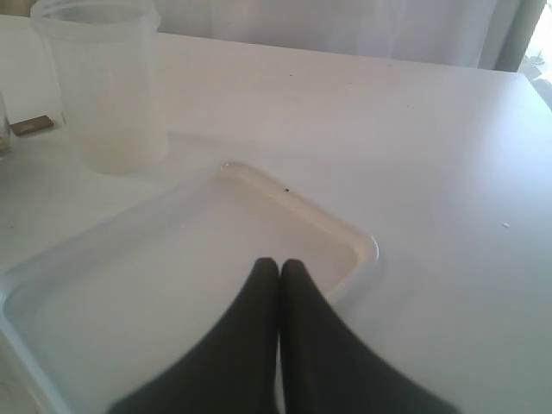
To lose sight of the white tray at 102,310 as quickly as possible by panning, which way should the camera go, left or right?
Right
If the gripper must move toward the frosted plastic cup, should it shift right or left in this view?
Left
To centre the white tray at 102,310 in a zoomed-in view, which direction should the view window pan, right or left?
Left
